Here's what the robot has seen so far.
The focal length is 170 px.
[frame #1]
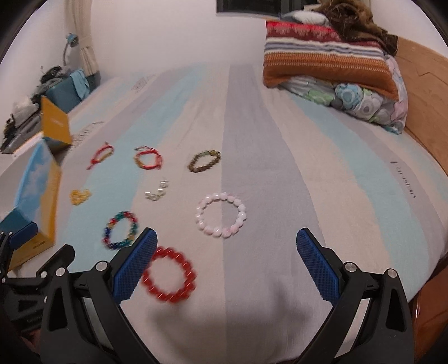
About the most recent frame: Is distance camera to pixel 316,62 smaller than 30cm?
no

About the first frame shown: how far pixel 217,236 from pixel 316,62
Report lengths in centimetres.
About 77cm apart.

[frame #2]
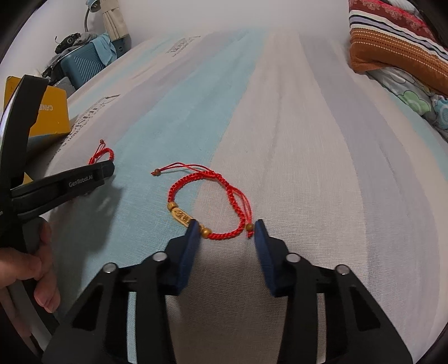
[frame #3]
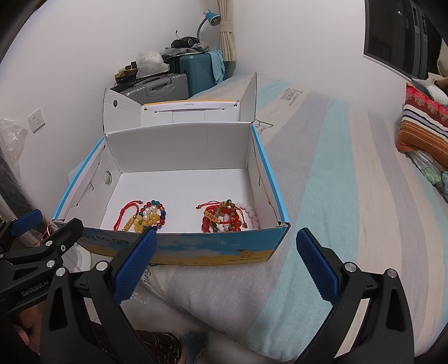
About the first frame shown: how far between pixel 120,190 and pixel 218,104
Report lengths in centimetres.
Around 44cm.

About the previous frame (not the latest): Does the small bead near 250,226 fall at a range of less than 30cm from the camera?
yes

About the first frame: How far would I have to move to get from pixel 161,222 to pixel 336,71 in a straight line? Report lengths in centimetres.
80cm or so.

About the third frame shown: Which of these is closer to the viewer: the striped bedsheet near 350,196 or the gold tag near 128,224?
Looks like the gold tag.

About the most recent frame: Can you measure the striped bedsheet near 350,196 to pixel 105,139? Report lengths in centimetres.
My estimate is 60cm.

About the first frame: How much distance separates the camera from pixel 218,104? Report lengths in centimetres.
Pixel 218,104 sits about 56cm away.

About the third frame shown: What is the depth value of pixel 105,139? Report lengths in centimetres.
Somewhere near 31cm.

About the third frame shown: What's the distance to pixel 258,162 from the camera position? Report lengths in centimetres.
That's 28cm.

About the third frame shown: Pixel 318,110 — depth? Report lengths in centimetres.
Looks like 78cm.

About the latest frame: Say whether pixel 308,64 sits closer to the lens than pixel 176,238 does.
no

